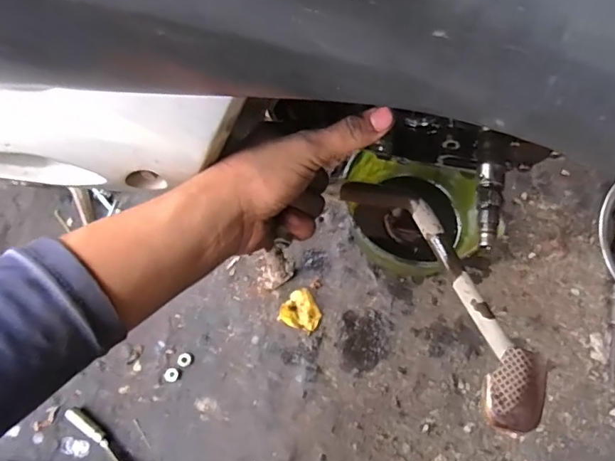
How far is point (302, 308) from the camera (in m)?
0.60
